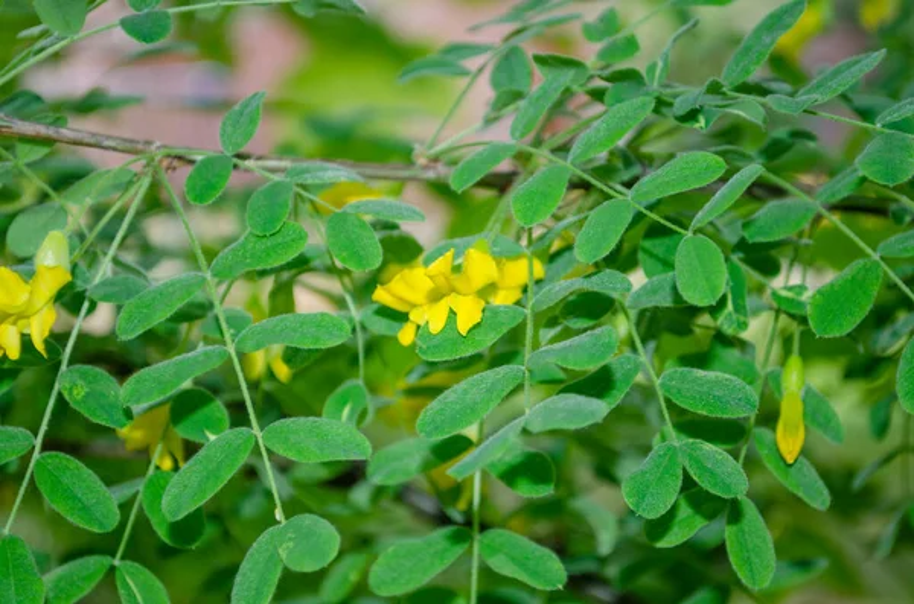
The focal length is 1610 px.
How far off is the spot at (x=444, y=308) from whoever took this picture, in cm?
Roughly 29.0 cm from the viewpoint.
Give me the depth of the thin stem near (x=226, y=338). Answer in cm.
29.8 cm, roughly.
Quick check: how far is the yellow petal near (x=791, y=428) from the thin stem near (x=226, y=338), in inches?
That's roughly 4.3 in.
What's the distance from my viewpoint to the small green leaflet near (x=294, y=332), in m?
I'd say 0.296 m.
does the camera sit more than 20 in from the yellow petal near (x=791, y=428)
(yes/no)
no
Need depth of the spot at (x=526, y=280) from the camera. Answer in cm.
I'd estimate 30.8 cm.
